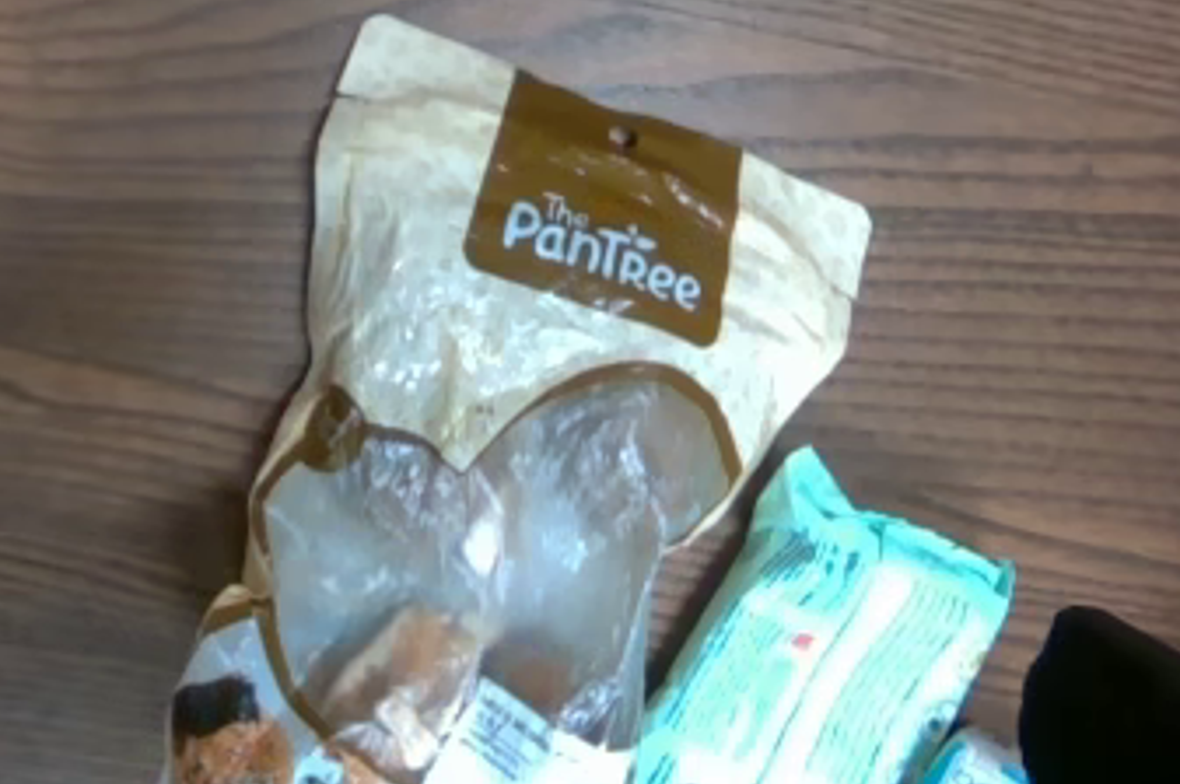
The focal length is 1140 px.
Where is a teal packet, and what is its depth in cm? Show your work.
Pixel: (828, 663)
Edge pixels: (688, 641), (911, 758)
Size in pixels = √((911 − 688)² + (758 − 641)²) = 252 px
Physical size ≈ 6.8 cm
Distance = focal length × physical size ÷ size in pixels = 1140 × 6.8 ÷ 252 = 30.8 cm
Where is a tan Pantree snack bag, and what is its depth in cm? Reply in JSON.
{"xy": [586, 278], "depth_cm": 28.5}
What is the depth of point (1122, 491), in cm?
33.6
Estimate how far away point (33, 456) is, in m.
0.307
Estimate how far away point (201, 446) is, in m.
0.311
